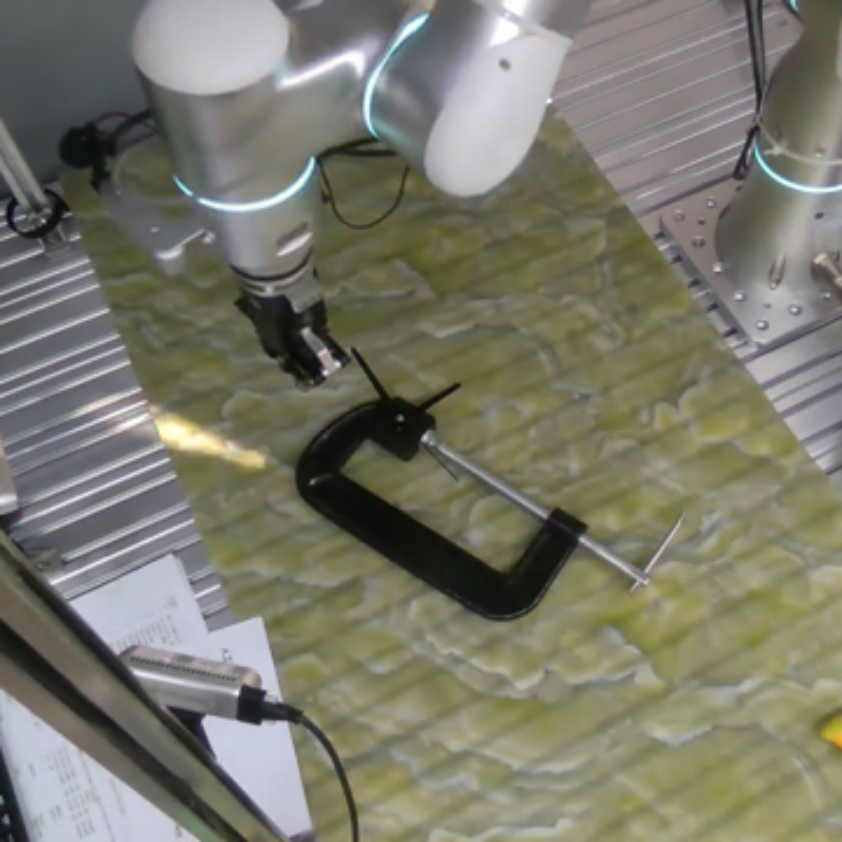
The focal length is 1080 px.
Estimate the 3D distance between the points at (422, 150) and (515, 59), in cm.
8.6
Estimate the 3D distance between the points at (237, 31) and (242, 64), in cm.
2.1
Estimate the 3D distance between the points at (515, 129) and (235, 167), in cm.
19.0
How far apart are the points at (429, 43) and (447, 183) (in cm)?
9.0
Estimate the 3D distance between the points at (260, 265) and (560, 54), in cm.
28.2
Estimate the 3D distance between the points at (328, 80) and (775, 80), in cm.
52.4
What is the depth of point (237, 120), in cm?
68.7
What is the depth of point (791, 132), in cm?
106.7
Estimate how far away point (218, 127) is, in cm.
68.9
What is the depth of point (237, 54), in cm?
64.6
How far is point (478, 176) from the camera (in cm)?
72.9
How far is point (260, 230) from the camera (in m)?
0.786
